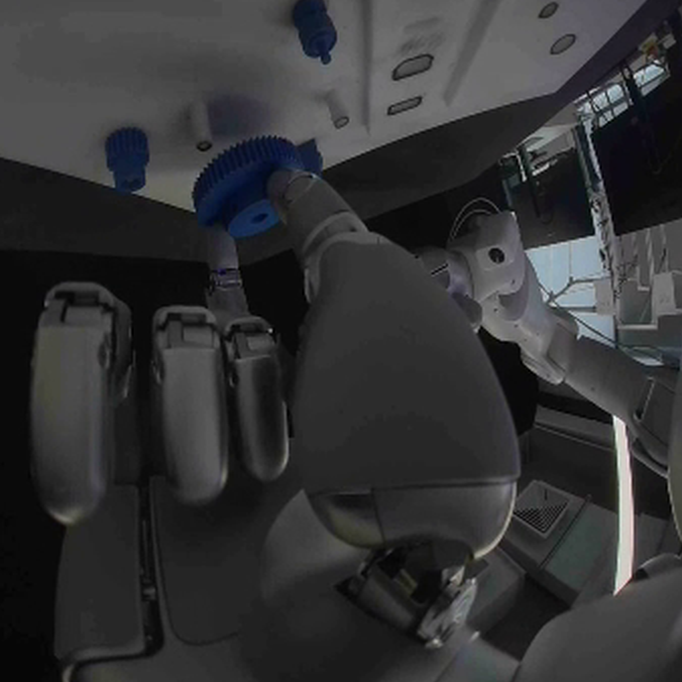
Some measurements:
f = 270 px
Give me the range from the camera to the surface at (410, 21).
8 cm
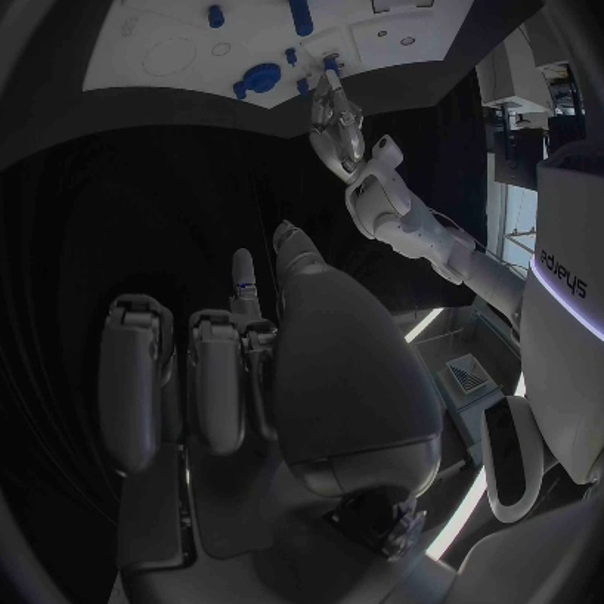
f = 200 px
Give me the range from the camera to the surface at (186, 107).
24 cm
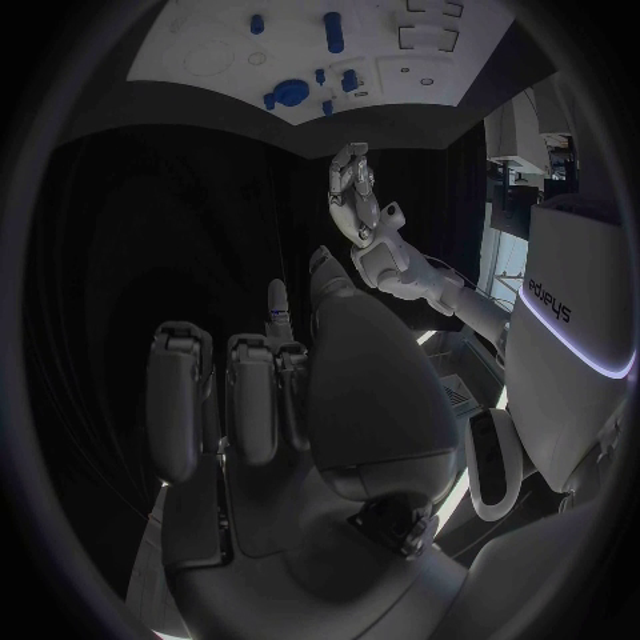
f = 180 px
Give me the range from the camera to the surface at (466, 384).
221 cm
